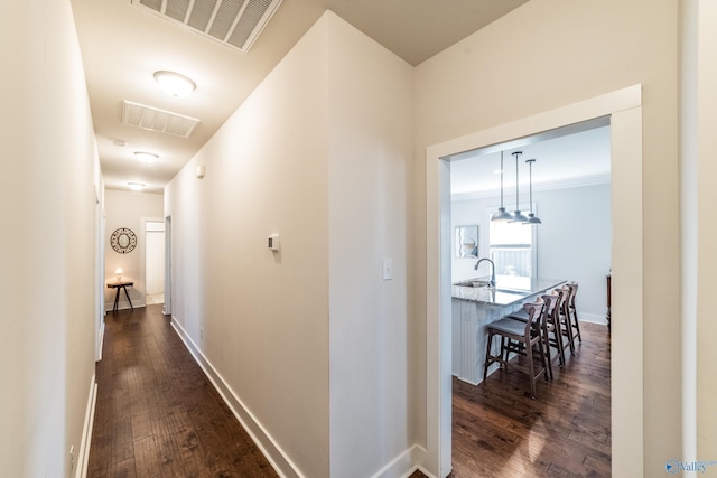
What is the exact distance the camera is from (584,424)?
90.0 inches

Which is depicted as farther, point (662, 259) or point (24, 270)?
point (662, 259)

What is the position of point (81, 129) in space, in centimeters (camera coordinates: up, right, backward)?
(78, -197, -195)

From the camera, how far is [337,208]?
4.85 ft

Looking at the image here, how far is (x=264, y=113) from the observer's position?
2068mm

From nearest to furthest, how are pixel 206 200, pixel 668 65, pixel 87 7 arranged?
pixel 668 65, pixel 87 7, pixel 206 200

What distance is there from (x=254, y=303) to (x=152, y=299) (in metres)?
7.23

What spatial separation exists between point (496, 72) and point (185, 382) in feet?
12.9

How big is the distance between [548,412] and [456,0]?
319cm

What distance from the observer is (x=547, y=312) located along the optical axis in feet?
10.4

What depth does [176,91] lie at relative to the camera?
2.09m

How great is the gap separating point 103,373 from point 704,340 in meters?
4.74

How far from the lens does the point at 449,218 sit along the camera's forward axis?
6.22 feet

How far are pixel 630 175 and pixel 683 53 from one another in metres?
0.41

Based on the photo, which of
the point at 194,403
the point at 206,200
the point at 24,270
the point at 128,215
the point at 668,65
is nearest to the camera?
the point at 24,270

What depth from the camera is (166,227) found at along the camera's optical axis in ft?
18.0

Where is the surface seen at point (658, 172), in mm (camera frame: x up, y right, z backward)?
(257, 1165, -1067)

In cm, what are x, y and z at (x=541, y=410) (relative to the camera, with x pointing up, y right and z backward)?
(-155, 166, -248)

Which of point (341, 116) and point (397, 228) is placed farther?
point (397, 228)

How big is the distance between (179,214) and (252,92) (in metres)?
3.09

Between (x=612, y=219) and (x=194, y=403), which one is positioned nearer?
(x=612, y=219)

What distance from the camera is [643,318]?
1.08 meters

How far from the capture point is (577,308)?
541 cm
